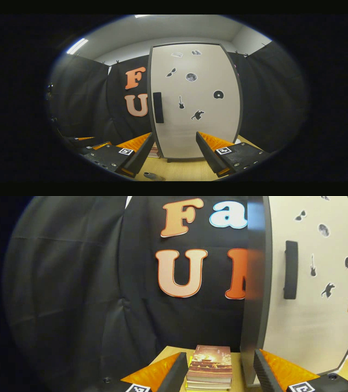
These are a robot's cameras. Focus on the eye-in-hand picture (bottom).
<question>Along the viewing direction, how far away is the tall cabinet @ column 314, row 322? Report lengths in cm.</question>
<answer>24.9 cm.</answer>
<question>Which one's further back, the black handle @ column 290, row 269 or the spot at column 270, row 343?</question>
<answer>The spot at column 270, row 343.</answer>
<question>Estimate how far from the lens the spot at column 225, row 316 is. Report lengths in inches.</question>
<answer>32.3 in.</answer>
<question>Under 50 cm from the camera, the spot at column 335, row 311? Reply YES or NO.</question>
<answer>YES.</answer>
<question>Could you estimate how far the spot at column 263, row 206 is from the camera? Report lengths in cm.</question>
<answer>26.7 cm.</answer>
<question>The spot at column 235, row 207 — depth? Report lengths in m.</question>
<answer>0.739 m.</answer>
